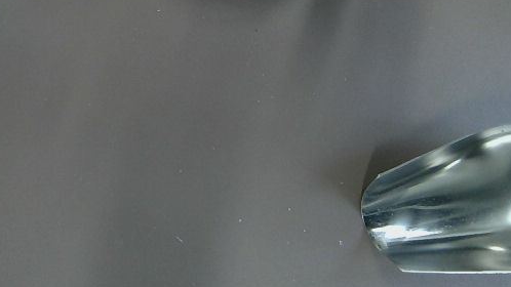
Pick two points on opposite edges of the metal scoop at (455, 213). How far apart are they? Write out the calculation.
Real span ≈ 9.3 cm
Edge pixels: (455, 140), (455, 273)
Span in pixels = 273 − 140 = 133 px
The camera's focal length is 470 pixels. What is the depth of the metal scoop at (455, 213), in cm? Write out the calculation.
Depth = focal length × real span / span in pixels = 470 × 9.3 / 133 = 32.9 cm
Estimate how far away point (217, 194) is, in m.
0.354
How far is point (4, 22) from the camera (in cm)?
37.3
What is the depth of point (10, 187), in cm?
35.8
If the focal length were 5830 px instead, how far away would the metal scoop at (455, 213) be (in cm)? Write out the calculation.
Depth = focal length × real span / span in pixels = 5830 × 9.3 / 133 = 407.7 cm
